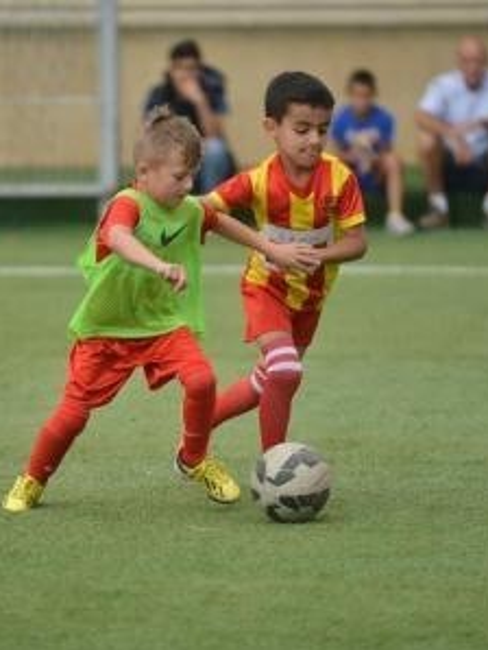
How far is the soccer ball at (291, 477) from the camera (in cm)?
1565.7
